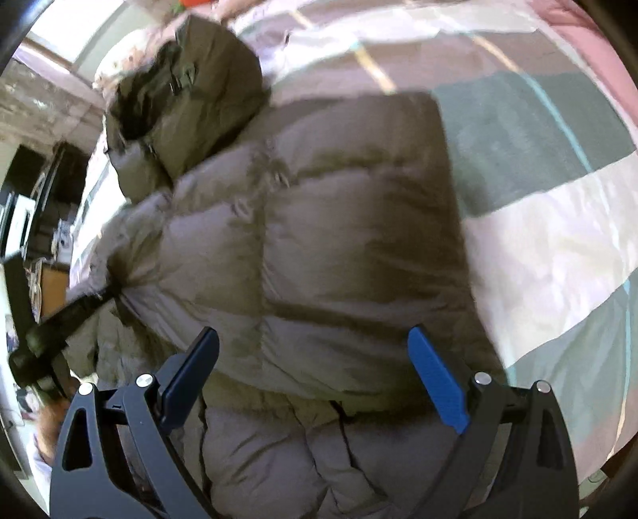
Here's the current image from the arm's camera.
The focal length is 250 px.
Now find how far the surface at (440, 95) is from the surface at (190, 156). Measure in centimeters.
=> 29.6
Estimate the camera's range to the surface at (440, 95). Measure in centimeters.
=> 18.5
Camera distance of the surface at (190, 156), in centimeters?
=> 25.9
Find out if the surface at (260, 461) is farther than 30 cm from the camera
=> no
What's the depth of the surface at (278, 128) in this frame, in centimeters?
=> 21.7
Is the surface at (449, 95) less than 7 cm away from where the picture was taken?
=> no
